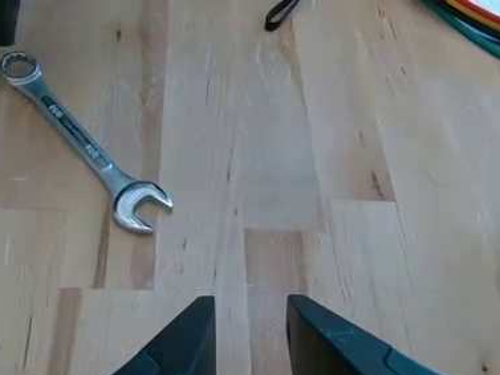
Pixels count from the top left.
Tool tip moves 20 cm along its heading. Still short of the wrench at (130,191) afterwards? No
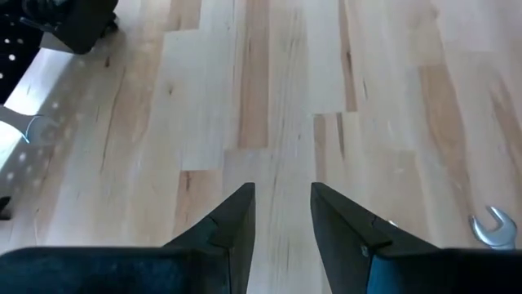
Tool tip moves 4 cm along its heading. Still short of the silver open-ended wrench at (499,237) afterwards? Yes
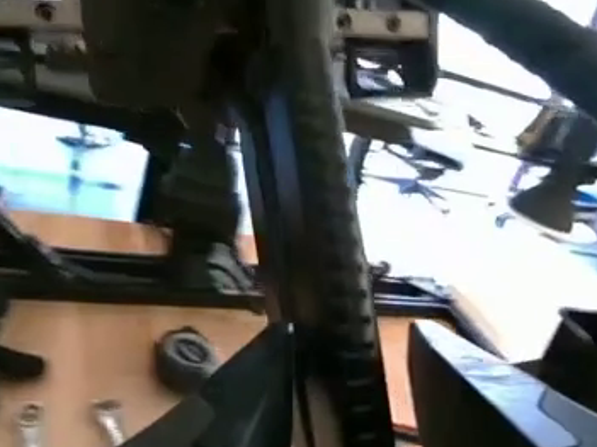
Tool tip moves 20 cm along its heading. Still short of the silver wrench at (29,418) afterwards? Yes
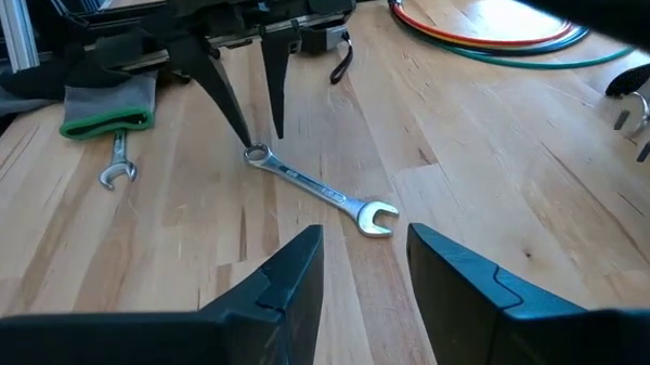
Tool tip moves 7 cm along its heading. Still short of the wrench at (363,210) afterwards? Yes
